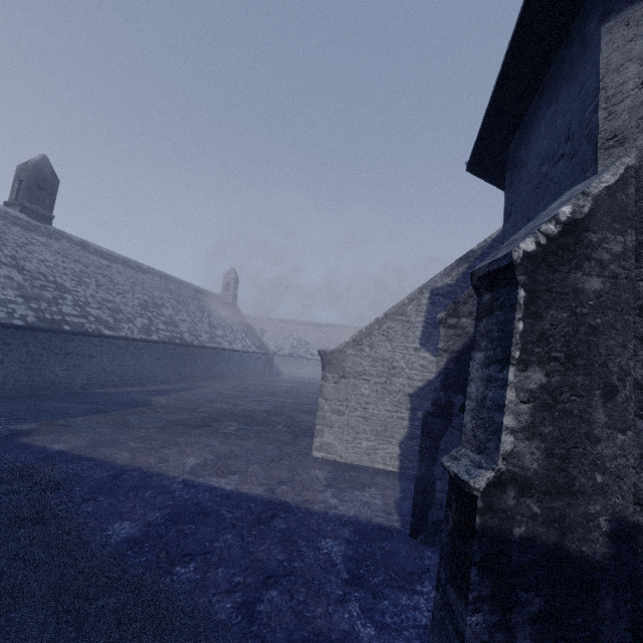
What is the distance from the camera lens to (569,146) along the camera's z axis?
3.69 meters

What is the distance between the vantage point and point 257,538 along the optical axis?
5.25 meters

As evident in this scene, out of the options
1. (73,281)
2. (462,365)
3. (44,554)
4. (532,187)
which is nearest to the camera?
(44,554)

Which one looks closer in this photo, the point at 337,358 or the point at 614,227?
the point at 614,227

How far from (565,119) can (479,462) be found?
412 centimetres

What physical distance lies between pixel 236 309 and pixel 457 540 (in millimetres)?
39783

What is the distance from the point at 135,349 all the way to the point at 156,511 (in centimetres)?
1569

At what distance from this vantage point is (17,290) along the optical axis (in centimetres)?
1409

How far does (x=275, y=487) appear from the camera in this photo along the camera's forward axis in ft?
24.0

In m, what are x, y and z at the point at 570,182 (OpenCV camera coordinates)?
(2.78, -1.55, 3.59)

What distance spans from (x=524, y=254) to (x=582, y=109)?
7.36 feet

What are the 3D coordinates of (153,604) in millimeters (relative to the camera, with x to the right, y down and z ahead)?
(-1668, 2804, 3188)

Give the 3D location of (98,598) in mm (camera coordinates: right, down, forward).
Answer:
(-2329, 2897, 3365)

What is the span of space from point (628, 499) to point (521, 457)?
91cm

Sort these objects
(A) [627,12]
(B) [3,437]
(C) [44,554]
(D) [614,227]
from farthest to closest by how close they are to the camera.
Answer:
(B) [3,437]
(C) [44,554]
(A) [627,12]
(D) [614,227]

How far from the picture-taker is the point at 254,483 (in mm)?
7379

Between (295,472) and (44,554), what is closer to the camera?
(44,554)

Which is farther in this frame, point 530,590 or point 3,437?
point 3,437

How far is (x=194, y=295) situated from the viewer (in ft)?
105

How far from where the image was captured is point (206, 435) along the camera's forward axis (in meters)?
10.8

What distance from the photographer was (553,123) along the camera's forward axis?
4.19m

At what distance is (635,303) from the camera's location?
8.87 feet

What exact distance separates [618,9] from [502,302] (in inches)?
126
